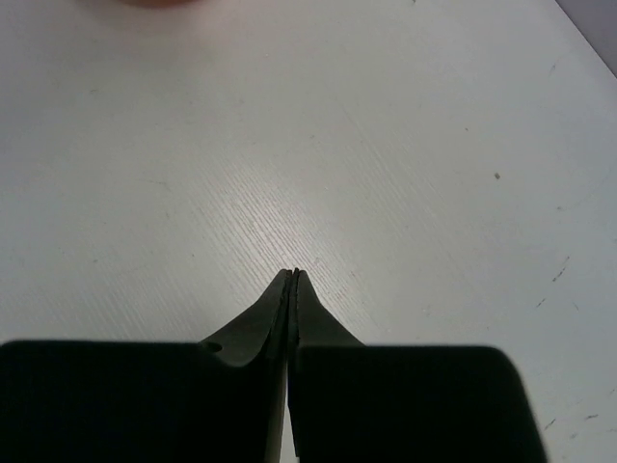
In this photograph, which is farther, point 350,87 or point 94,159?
point 350,87

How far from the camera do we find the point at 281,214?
1.057 ft

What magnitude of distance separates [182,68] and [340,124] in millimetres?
151

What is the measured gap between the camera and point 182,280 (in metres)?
0.29

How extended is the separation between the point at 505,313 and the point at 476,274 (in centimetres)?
4.3

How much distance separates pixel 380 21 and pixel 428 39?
2.14 inches

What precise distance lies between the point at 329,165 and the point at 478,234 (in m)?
0.15

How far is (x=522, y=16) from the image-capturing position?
0.42 m

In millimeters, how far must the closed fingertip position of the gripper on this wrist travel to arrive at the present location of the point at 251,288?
161

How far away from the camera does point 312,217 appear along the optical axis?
327mm

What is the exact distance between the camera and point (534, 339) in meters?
0.34

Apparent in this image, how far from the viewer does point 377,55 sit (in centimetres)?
37.6

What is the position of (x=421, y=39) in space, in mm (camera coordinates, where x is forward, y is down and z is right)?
(391, -207, 118)

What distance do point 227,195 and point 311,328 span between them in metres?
0.24

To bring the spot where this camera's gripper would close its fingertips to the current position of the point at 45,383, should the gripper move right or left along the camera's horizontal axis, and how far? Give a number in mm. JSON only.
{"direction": "left", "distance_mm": 16}

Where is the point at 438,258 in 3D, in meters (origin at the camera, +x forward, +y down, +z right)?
(0.340, 0.020, 0.117)

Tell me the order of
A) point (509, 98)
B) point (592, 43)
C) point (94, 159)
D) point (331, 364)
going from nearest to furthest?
point (331, 364) < point (94, 159) < point (509, 98) < point (592, 43)

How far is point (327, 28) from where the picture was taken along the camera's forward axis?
1.220 ft

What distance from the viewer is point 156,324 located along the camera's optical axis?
0.28 m

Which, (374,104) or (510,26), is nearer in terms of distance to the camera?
(374,104)

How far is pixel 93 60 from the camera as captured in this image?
321 millimetres

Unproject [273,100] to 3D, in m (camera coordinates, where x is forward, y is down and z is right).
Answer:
(0.344, -0.124, -0.032)

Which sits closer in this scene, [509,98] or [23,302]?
[23,302]

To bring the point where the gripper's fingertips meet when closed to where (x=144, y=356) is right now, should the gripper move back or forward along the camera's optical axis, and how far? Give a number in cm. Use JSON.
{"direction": "back", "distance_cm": 11.6}

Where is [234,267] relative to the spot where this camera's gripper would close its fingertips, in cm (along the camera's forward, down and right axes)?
(15.6, 0.8, -5.3)

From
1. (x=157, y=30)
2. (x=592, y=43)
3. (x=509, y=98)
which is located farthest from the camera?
(x=592, y=43)

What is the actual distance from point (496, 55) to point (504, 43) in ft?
0.07
